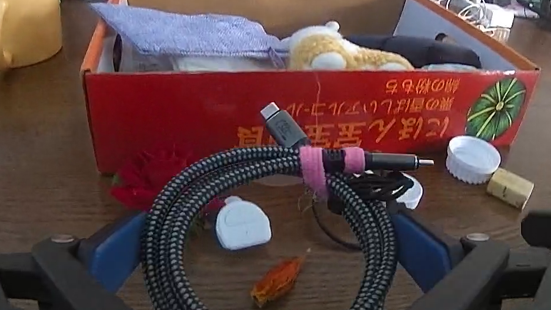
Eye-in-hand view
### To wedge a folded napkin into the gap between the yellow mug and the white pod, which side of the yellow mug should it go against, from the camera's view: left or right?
right

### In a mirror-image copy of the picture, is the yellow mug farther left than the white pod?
no

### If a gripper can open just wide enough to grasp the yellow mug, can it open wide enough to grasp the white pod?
yes

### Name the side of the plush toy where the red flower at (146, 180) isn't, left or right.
right

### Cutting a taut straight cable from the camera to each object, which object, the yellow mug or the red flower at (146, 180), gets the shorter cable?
the red flower

